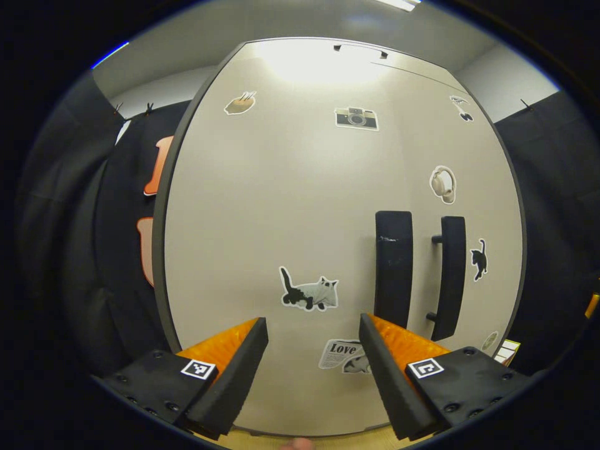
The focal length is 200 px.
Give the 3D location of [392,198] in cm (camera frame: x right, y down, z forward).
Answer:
(9.4, -3.1, 18.8)

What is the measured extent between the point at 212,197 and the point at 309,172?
10.2 cm

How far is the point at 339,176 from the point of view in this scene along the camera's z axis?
192 millimetres

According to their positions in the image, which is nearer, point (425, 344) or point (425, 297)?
point (425, 344)

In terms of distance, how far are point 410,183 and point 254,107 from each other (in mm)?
214

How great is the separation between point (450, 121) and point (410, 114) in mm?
85

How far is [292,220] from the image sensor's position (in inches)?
7.26

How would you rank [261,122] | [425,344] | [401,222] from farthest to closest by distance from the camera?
1. [261,122]
2. [401,222]
3. [425,344]

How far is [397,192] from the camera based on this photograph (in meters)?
0.19

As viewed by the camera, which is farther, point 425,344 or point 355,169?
point 355,169

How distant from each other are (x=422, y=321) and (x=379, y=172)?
0.640 feet

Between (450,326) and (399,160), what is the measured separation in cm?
20.9

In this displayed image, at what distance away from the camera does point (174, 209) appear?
18.6 centimetres

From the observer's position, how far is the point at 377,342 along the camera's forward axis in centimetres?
9.4

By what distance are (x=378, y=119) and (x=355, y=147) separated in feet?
0.22

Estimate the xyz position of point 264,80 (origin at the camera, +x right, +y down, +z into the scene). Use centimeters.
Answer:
(-5.6, -24.2, 21.9)

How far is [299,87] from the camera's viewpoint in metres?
0.22

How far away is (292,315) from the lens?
0.560ft

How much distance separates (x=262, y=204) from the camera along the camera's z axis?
187mm

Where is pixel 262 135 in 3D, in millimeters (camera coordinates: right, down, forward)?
(-42, -112, 200)

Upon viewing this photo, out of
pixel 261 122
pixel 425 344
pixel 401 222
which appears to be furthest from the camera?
pixel 261 122

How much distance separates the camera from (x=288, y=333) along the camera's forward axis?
0.551ft

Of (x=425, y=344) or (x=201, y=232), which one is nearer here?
(x=425, y=344)
